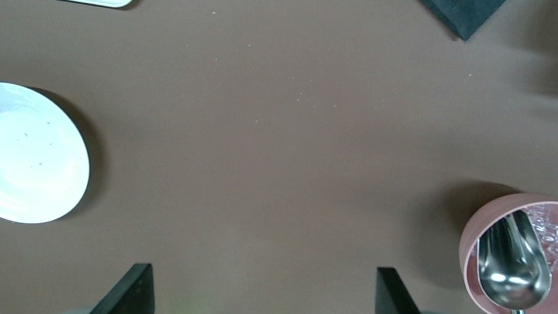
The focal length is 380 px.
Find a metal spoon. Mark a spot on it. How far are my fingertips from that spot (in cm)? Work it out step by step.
Where the fingertips would meet: at (267, 275), depth ≈ 16.4 cm
Metal spoon: at (512, 267), depth ≈ 55.4 cm
Ahead = object depth - fingertip depth = 55.4 - 16.4 = 39.0 cm
Right of the fingertips ≈ 33.6 cm
Down from the fingertips ≈ 13.2 cm
Distance = √(ahead² + right² + down²) = √(39.0² + 33.6² + 13.2²) = 53.1 cm
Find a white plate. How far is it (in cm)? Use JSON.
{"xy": [32, 156], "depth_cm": 59.2}
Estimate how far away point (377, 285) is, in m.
0.14
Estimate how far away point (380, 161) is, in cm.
58.1
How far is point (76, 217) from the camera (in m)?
0.63
